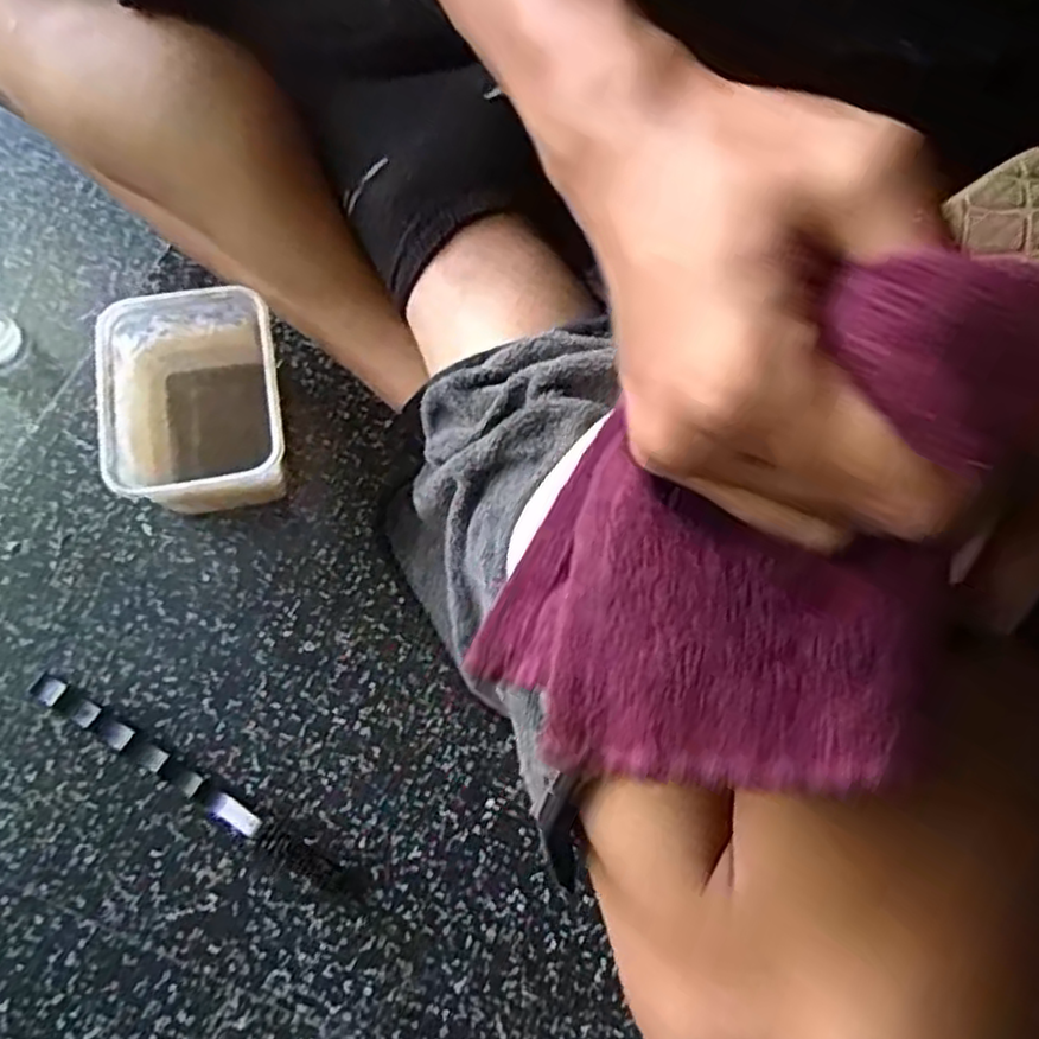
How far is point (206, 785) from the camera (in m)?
0.371
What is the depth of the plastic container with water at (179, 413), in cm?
41.8
